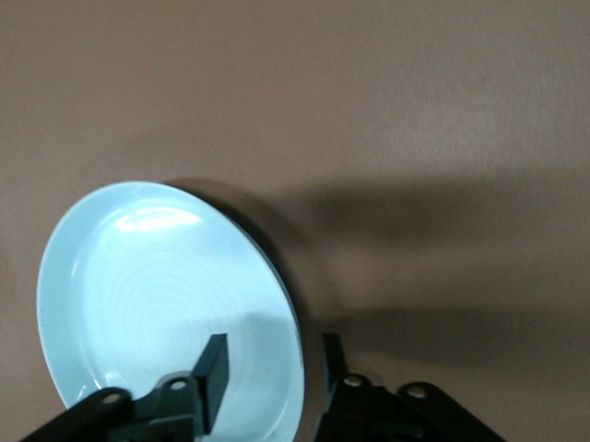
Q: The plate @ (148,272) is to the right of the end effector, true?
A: no
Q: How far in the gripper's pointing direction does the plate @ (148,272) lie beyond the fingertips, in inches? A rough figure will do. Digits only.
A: 2
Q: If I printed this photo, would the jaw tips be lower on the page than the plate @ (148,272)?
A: yes
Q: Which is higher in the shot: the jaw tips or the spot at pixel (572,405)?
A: the jaw tips
